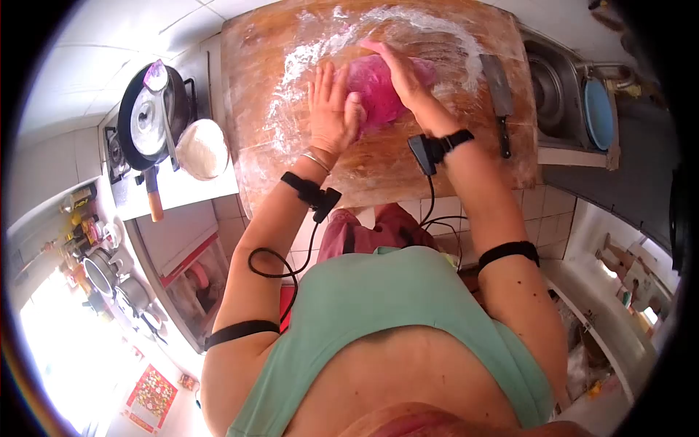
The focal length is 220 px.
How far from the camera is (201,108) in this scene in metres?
0.486

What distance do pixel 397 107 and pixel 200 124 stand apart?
1.574ft

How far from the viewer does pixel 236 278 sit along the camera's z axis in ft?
0.947

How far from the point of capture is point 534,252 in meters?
0.229

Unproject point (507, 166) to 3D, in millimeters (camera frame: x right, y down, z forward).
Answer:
(449, -149, 496)

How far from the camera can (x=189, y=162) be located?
47.6 centimetres

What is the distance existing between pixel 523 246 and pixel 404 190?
0.324m

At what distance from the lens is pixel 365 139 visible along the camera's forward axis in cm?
47.9

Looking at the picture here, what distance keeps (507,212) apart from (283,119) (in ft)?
1.618

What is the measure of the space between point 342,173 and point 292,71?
0.911 feet

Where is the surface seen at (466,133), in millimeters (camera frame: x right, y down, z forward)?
(191, -139, 305)

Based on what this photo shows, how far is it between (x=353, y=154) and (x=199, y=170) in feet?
1.339

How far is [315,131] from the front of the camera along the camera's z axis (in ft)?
1.298

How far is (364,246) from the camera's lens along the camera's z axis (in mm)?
500

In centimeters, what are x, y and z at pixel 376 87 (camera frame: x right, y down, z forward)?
(5.5, -25.4, 37.3)

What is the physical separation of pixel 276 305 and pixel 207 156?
42.8 centimetres

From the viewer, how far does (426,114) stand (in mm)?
324

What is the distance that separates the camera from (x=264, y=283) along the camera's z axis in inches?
12.04
